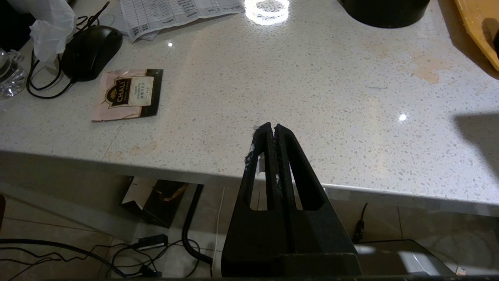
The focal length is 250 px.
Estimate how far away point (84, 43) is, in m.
0.413
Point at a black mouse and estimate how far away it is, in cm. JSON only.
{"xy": [94, 45], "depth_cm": 41.3}
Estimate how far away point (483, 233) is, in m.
1.003
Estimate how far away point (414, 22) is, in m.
0.414
